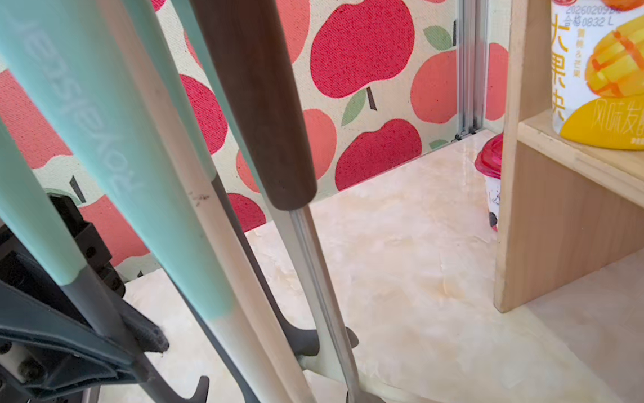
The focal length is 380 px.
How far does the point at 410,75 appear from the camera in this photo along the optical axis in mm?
705

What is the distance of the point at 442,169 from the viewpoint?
0.66 meters

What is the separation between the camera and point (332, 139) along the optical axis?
2.308ft

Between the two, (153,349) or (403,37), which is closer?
(153,349)

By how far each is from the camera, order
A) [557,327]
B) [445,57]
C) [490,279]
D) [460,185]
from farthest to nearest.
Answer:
[445,57]
[460,185]
[490,279]
[557,327]

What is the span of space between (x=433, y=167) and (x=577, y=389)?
15.36 inches

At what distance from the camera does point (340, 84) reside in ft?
2.17

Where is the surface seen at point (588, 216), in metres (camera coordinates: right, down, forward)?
(0.258, 0.016, 0.388)

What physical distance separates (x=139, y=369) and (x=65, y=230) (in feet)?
0.20

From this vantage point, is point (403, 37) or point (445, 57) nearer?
point (403, 37)

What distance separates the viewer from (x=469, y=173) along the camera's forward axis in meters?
0.64

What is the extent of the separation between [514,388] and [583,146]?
0.715 feet

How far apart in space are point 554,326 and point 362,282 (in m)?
0.21

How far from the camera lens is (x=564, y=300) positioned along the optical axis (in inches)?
16.46

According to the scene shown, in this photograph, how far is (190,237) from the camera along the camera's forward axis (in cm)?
9.3

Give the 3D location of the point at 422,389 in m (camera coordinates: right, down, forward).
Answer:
(0.099, 0.176, 0.371)

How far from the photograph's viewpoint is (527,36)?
27.2 cm

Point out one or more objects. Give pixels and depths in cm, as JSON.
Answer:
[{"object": "mango cup", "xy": [630, 44], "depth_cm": 21.6}, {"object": "dark-handled utensil", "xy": [239, 56], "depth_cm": 9.9}]
